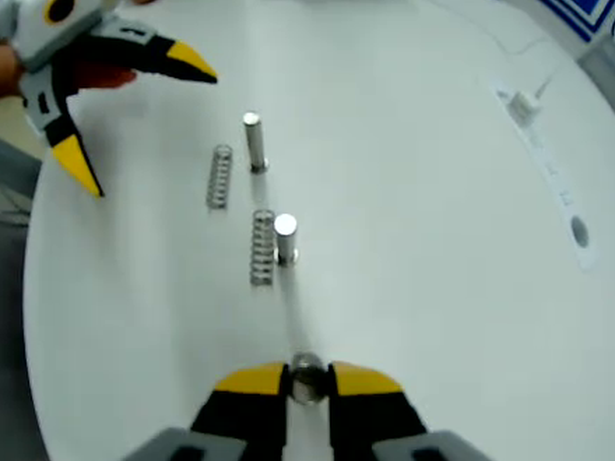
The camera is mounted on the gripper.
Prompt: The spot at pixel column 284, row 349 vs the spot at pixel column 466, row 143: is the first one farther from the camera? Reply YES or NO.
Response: NO

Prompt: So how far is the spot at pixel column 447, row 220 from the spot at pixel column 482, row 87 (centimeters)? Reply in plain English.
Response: The distance is about 23.7 centimeters.

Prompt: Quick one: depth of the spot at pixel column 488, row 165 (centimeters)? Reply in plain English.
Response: Roughly 25.8 centimeters.

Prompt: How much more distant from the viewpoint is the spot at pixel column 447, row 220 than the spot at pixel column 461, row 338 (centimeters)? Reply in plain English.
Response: The gap is 3.8 centimeters.

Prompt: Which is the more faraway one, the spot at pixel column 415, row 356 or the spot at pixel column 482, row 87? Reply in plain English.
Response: The spot at pixel column 482, row 87.

